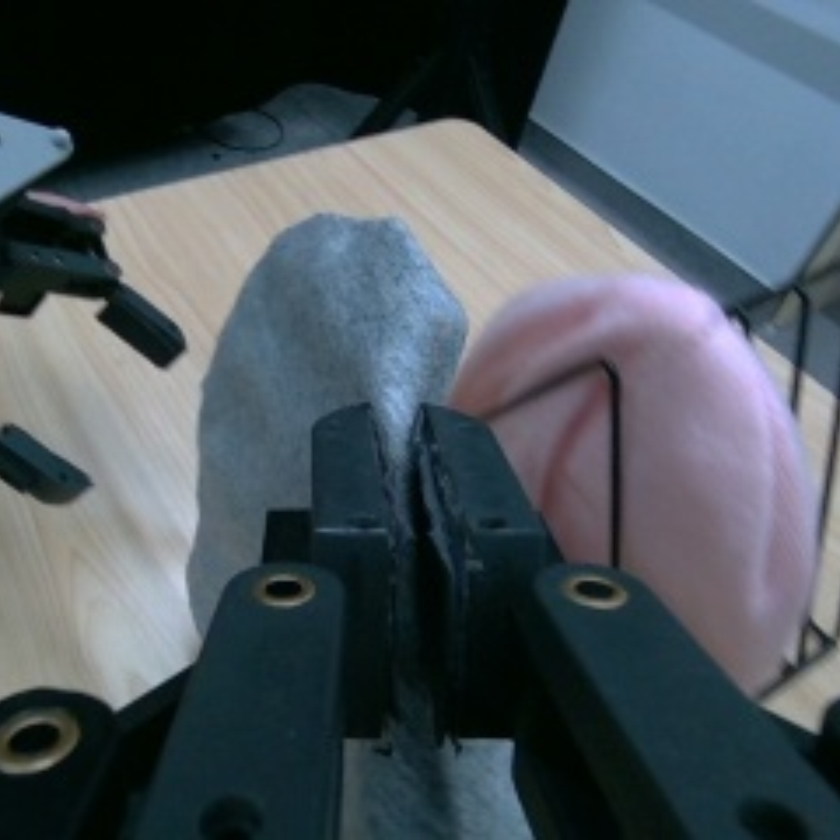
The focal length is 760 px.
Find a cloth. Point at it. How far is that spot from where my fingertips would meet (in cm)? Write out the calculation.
Where the fingertips would meet: at (391, 463), depth ≈ 11.2 cm
Cloth: at (715, 481), depth ≈ 22.4 cm
Forward = object depth - fingertip depth = 22.4 - 11.2 = 11.2 cm
Right of the fingertips ≈ 10.5 cm
Down from the fingertips ≈ 1.2 cm
Total distance = sqrt(forward^2 + right^2 + down^2) = sqrt(11.2^2 + 10.5^2 + 1.2^2) = 15.4 cm
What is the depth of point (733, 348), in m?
0.218
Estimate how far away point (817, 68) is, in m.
1.237
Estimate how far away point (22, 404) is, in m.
0.431
